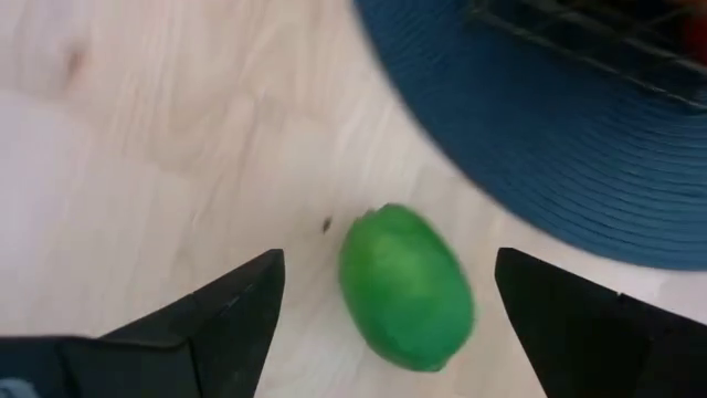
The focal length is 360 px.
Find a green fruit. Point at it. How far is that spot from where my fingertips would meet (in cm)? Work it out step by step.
Where the fingertips would meet: at (389, 262), depth ≈ 10.9 cm
Green fruit: at (405, 289), depth ≈ 12.2 cm
Ahead = object depth - fingertip depth = 12.2 - 10.9 = 1.3 cm
Right of the fingertips ≈ 0.7 cm
Down from the fingertips ≈ 1.2 cm
Straight-line distance = √(ahead² + right² + down²) = √(1.3² + 0.7² + 1.2²) = 1.9 cm
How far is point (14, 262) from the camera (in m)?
0.147
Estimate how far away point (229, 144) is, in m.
0.159
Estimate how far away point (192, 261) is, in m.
0.155
